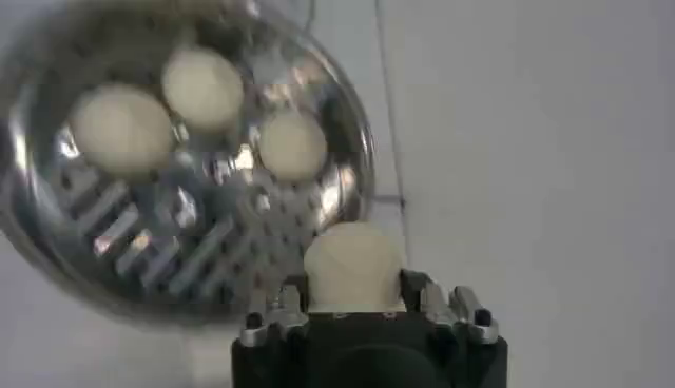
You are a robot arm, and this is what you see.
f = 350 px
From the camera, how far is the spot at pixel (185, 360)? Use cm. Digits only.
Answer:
41.7
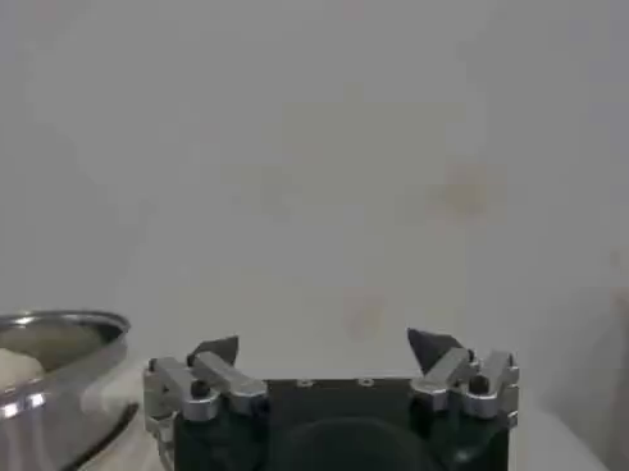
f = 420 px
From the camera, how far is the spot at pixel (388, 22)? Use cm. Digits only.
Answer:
63.2
